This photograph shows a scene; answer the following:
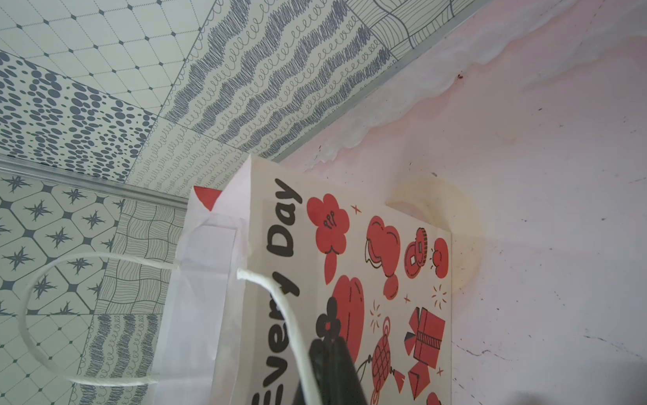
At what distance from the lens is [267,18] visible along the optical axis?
0.39 metres

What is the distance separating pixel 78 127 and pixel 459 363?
81.3 centimetres

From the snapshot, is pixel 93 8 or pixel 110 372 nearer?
pixel 93 8

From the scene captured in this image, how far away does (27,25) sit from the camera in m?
0.39

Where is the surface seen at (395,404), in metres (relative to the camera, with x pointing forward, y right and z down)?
(0.212, 0.058, 0.152)

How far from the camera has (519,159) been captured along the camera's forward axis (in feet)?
0.92

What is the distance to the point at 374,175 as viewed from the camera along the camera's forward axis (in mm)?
423

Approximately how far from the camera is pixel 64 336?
0.65 metres

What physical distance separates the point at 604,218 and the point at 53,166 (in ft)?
3.58

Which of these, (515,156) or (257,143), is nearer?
(515,156)

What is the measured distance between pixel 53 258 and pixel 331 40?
0.84 m

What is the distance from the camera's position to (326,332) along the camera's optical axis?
0.530 ft

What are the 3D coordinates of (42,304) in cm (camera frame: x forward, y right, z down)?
(64.2, -68.3, 23.2)

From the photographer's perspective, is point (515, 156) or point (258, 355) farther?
point (515, 156)

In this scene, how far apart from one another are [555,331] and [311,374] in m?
0.27

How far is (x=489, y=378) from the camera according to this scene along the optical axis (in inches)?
10.16

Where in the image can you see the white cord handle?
(274, 292)

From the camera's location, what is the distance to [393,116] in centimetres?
42.3
